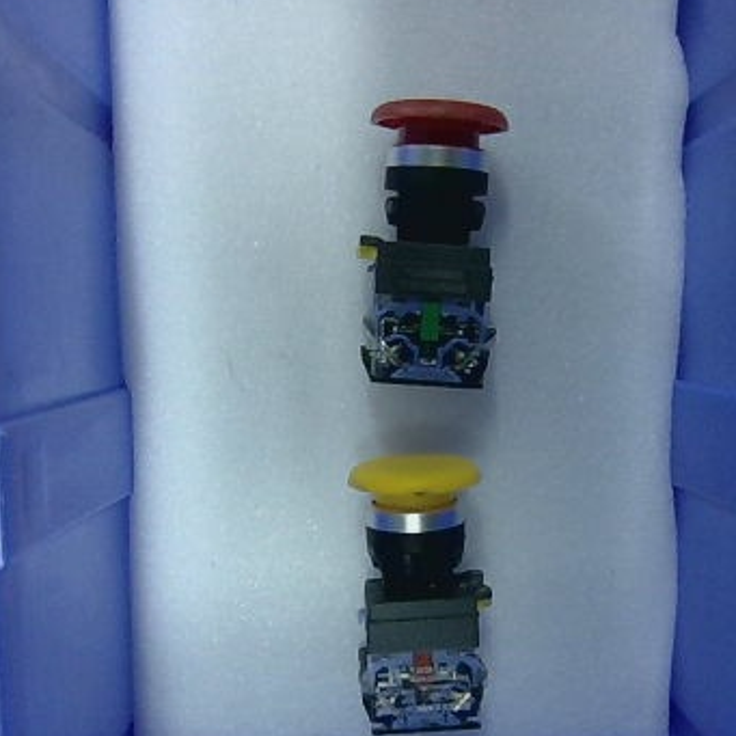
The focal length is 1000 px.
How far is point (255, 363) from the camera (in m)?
0.305
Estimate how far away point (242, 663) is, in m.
0.314
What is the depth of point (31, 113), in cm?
23.1
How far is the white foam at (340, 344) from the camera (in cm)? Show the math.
Actual size ≈ 16.8 cm
Opposite edges: (125, 351), (675, 335)
Apparent size = √((675 - 125)² + (351 - 335)²) = 550 px
Distance = focal length × actual size / apparent size = 1000 × 16.8 / 550 = 30.5 cm
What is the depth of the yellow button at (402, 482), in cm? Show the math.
Actual size ≈ 3.7 cm
Opposite edges: (348, 482), (478, 482)
Apparent size = 478 - 348 = 130 px
Distance = focal length × actual size / apparent size = 1000 × 3.7 / 130 = 28.5 cm
